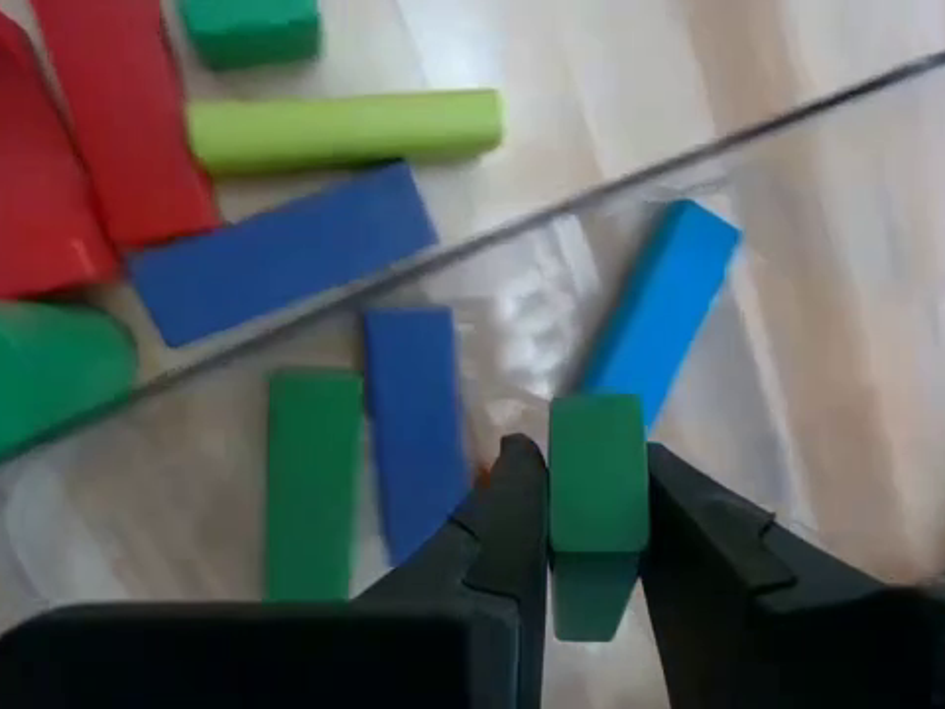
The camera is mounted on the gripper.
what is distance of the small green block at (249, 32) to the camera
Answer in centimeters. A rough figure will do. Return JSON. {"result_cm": 14}
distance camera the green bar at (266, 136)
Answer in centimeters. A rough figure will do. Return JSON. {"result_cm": 15}
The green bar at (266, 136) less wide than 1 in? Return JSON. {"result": true}
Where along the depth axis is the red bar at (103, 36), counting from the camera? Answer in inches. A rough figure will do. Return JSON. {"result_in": 6}
